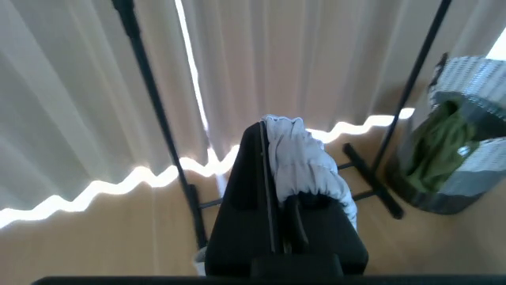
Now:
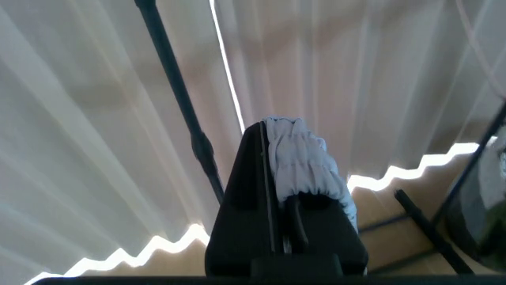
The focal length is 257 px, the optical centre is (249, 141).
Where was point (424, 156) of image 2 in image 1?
[369, 116]
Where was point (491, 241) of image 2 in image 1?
[413, 160]
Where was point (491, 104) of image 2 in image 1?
[427, 65]
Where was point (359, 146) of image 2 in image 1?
[308, 93]
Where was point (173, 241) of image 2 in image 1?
[116, 183]
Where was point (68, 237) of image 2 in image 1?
out of view
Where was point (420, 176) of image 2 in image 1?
[365, 132]
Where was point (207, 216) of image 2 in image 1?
[155, 158]
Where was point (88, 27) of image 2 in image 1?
out of view
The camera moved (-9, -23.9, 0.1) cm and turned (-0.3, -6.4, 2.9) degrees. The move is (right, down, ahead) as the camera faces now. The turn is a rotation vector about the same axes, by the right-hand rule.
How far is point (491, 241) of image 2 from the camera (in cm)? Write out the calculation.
Match in image 1: (413, 160)
Lens distortion: too large to triangulate
Depth by eye ≈ 66.2 cm
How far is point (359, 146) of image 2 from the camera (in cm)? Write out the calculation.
Match in image 1: (308, 93)
Lens distortion: small
Without the rotation = (308, 93) rotated by (0.3, 6.4, -2.9) degrees = (337, 86)
Shift in y = 86 - 146 = -60 px
Pixels from centre = 86 - 141 = -55 px
Depth = (focal length × move down - pixels from centre × move ahead) / shift = (257 × (-23.9) - (-55) × 0.1) / (-60) = (-6142.3 - (-5.5)) / (-60) = -6136.8 / (-60) = 102.3 cm
